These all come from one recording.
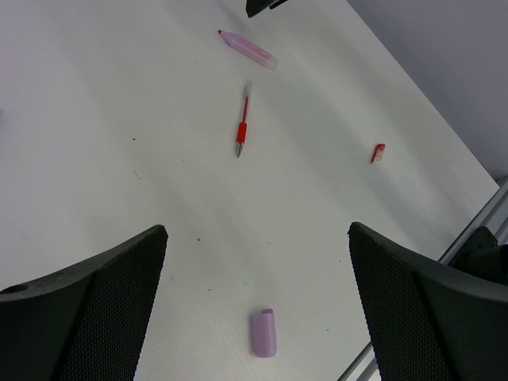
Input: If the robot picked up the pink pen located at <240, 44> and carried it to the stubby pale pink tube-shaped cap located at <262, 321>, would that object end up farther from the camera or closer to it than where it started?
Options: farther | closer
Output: closer
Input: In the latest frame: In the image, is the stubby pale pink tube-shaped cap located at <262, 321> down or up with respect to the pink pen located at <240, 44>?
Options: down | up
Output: down
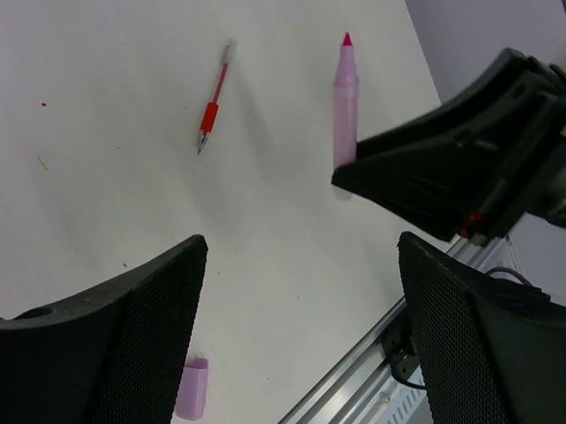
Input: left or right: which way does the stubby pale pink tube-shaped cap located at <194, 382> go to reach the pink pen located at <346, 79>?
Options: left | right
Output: right
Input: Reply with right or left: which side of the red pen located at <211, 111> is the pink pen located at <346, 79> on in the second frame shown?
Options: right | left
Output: right
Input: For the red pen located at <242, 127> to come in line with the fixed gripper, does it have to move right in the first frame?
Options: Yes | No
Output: Yes
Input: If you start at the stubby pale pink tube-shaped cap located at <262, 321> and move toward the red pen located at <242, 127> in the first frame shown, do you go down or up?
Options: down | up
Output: up
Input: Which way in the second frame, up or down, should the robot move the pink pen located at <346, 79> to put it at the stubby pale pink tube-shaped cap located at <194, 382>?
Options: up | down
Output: down
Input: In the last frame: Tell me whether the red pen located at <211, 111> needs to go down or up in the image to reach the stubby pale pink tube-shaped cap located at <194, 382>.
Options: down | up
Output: down
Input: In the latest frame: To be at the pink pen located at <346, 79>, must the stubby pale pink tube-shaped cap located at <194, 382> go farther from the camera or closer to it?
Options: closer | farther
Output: closer
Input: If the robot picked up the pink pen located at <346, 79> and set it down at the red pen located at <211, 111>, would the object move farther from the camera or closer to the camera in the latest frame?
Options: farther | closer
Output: farther
